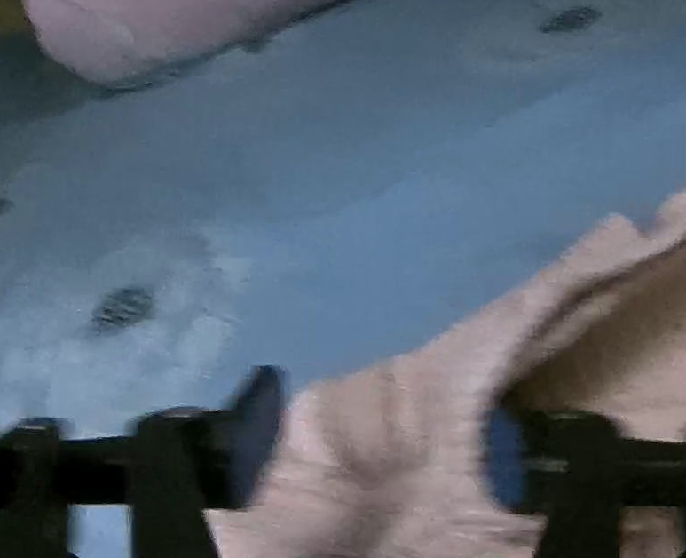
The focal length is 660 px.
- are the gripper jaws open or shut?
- open
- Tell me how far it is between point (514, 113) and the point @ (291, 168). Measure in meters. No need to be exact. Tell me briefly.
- Point (514, 113) and the point @ (291, 168) are 0.14 metres apart.
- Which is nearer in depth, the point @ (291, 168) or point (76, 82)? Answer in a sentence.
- When the point @ (291, 168) and point (76, 82) are compared by distance to the camera, the closer is the point @ (291, 168).
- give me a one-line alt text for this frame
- A robot gripper over wrinkled, pinkish-beige material on a surface with dark oval spots.
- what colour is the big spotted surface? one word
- blue
